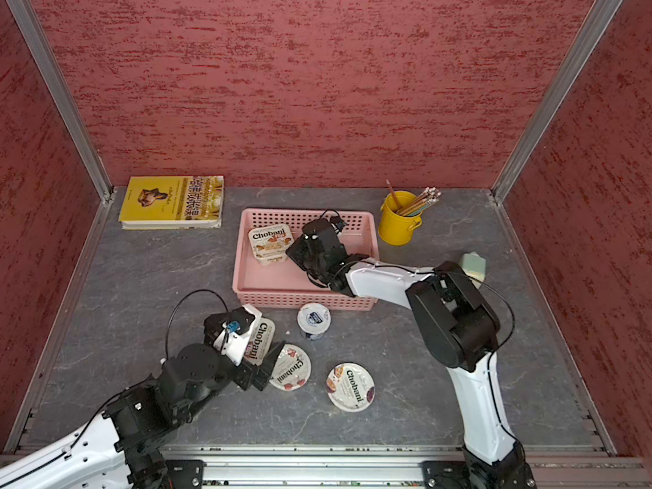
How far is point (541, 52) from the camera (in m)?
0.94
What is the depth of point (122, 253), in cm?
108.8
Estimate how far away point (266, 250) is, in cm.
103.5
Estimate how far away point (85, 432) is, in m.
0.53
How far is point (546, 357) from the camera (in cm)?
91.9
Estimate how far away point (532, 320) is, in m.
0.98
